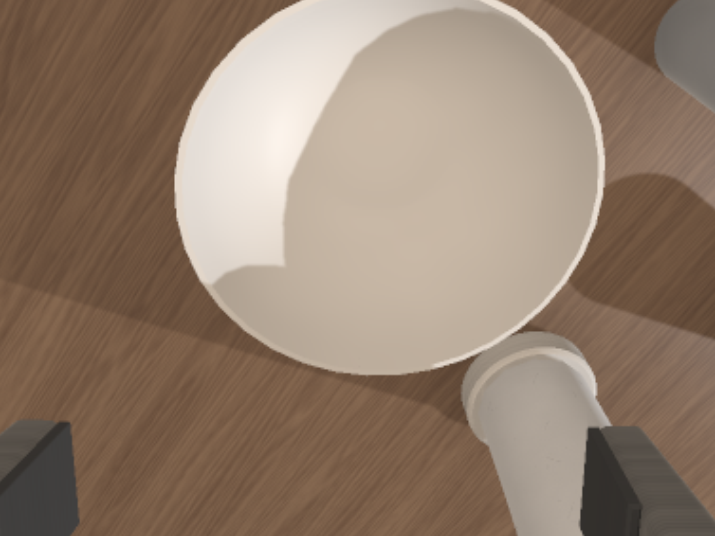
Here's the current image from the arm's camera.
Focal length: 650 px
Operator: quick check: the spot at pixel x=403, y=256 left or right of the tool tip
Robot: Should be right.
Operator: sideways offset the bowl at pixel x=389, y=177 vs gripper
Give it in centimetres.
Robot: Should be 0.4 cm to the right.
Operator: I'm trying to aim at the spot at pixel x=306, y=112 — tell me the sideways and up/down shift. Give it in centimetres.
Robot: The offset is 3.9 cm to the left and 4.2 cm up.
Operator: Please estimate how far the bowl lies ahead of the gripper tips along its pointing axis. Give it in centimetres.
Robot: It's 27.0 cm.
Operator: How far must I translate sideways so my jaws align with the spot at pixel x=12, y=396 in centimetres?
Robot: Estimate: 22.5 cm to the left.
